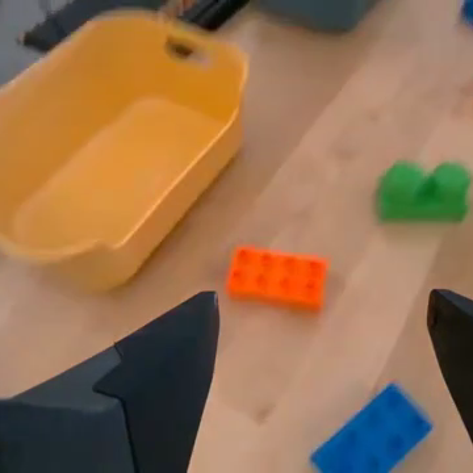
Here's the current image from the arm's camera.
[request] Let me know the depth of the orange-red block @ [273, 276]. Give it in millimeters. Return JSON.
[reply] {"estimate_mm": 282}
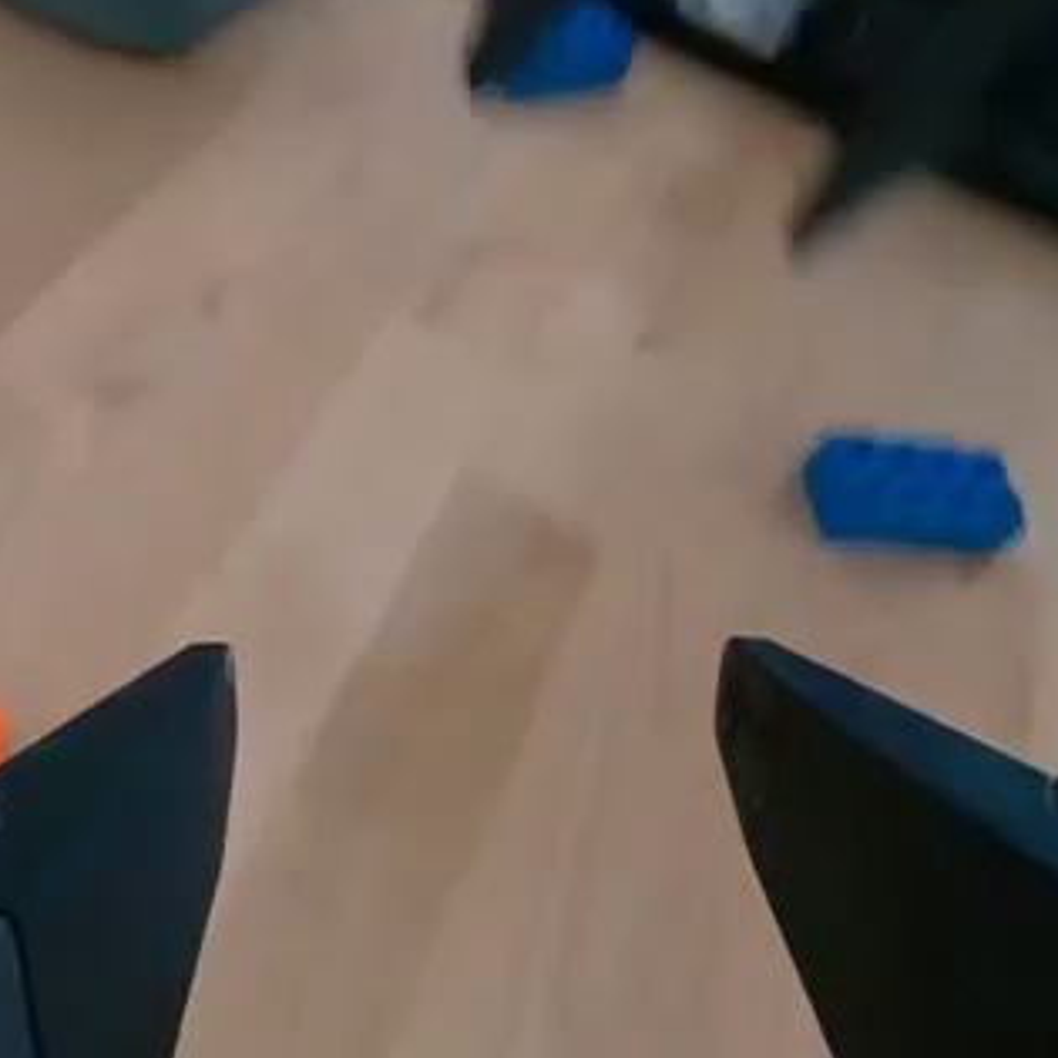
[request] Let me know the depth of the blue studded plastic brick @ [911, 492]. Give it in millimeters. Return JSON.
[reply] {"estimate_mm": 344}
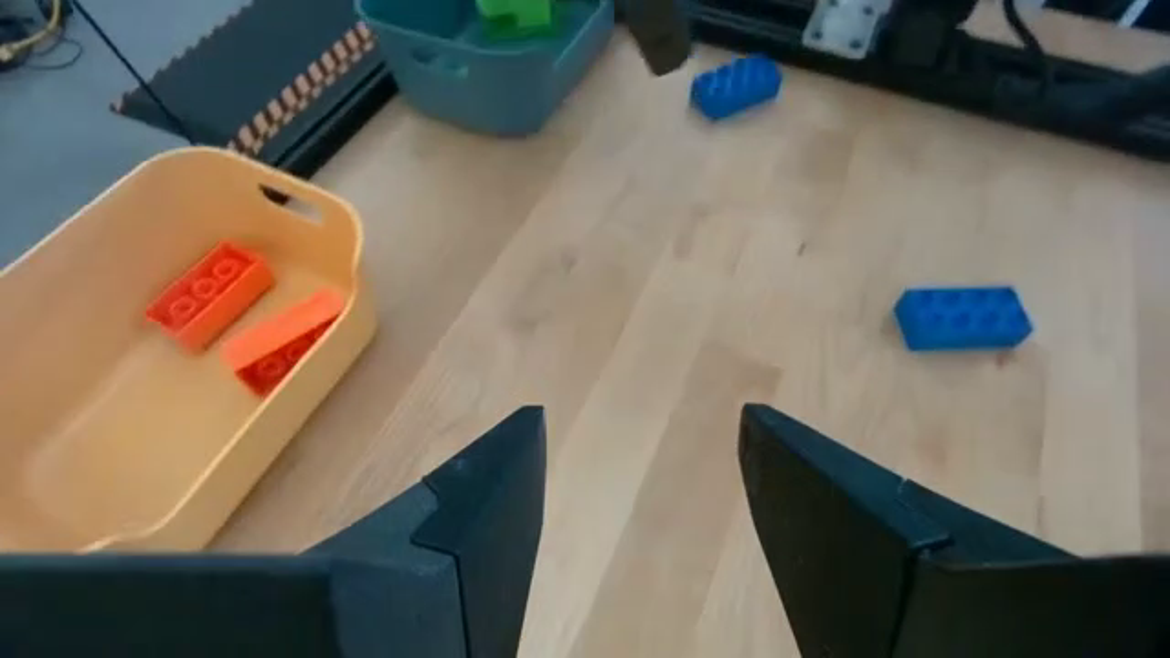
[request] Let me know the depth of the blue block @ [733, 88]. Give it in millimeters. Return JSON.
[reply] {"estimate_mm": 440}
